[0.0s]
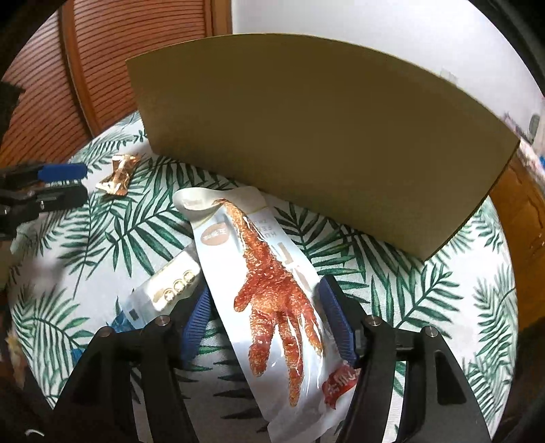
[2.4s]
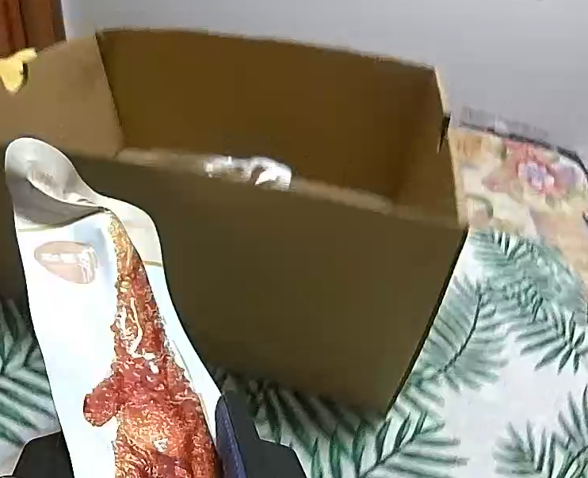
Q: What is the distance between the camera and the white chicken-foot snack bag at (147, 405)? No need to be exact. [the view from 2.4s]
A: 4 inches, roughly.
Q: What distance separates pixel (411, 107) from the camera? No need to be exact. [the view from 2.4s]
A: About 15 inches from the camera.
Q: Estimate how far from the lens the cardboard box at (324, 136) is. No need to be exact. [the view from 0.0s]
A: Depth: 4 inches.
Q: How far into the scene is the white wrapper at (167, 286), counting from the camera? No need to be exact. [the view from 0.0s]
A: It's about 4 inches away.
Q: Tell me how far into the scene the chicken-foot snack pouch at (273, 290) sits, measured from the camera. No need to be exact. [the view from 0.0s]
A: Close to 4 inches.
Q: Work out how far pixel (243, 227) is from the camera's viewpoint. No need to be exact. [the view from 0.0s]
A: Pixel (243, 227) sits about 5 inches away.
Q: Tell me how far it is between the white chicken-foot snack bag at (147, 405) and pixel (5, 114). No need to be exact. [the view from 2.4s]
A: approx 12 inches
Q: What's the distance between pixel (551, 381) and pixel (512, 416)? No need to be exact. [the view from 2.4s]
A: My estimate is 2 inches.
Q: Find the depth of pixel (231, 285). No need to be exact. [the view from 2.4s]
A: 9 inches, roughly.
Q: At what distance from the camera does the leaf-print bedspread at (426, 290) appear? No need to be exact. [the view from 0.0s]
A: 5 inches from the camera.
